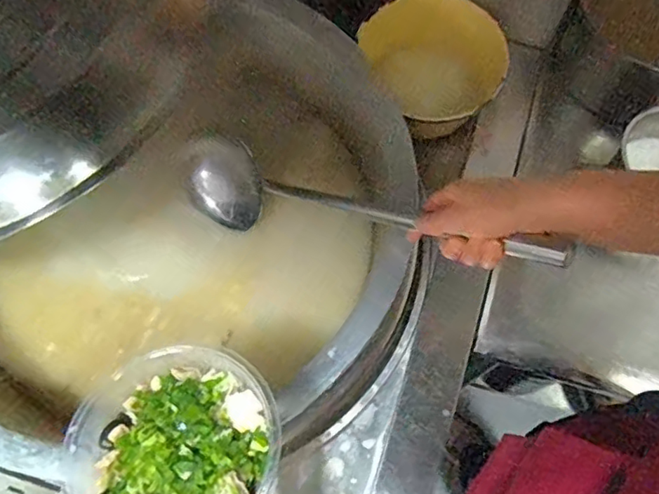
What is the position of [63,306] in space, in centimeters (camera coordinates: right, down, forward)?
(-33.2, 7.4, 72.5)

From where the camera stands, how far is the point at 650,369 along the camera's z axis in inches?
26.06

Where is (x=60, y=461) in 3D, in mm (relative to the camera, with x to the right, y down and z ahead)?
(-255, 204, 551)

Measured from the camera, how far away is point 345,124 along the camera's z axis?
0.68 meters

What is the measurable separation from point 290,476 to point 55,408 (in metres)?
0.29

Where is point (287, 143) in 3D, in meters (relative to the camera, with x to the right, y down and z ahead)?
(-0.053, -0.132, 0.719)

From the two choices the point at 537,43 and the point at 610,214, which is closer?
the point at 610,214

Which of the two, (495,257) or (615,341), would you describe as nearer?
(495,257)

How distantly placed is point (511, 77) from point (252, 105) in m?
0.39

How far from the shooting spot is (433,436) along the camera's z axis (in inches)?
24.45

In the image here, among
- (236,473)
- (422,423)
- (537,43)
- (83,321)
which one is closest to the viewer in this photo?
(236,473)

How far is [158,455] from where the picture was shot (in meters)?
0.45

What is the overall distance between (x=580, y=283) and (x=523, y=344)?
0.391 feet

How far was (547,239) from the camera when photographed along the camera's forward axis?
464mm

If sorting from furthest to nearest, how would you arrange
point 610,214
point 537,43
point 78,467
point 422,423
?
point 537,43
point 422,423
point 78,467
point 610,214

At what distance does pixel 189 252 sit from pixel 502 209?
0.45 metres

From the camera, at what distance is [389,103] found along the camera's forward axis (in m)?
0.67

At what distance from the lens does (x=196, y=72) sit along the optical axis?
73.6cm

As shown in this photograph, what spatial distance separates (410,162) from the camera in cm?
64.0

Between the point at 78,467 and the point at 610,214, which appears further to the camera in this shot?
the point at 78,467

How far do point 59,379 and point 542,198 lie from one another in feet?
1.97

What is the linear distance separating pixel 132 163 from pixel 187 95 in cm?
11.6

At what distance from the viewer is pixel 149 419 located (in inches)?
18.61
